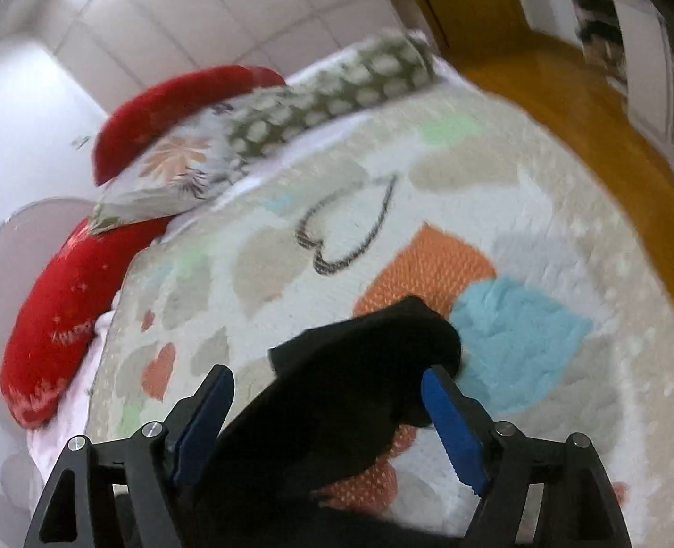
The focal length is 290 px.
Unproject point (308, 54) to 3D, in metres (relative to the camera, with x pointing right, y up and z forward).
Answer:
(-0.162, 1.426, 1.479)

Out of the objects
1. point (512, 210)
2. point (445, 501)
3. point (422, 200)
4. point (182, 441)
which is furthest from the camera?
point (422, 200)

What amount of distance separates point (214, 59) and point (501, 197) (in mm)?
2067

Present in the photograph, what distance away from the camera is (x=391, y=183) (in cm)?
28.8

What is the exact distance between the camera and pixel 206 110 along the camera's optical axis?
2.081 feet

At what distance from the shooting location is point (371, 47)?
0.38 m

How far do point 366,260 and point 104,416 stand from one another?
1.712ft

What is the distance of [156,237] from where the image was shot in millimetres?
630

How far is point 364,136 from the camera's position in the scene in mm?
386

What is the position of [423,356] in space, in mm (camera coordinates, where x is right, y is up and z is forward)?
(48, -45, 151)

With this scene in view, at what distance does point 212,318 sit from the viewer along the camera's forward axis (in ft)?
1.08

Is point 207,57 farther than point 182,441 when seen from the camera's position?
Yes

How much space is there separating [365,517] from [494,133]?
371mm

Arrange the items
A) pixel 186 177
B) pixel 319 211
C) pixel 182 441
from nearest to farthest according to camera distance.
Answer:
pixel 182 441 < pixel 319 211 < pixel 186 177

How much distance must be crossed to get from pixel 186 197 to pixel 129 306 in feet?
0.85

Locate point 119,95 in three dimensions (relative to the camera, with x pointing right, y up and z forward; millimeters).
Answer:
(-1629, 1422, 1445)

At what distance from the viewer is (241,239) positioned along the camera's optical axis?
1.240 ft

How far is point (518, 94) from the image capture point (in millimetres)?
1143

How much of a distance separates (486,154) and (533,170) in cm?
5.3

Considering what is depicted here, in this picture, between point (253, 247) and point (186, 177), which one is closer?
point (253, 247)

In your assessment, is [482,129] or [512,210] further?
[482,129]

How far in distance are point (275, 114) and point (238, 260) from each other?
0.963ft

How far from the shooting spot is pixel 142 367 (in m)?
0.36
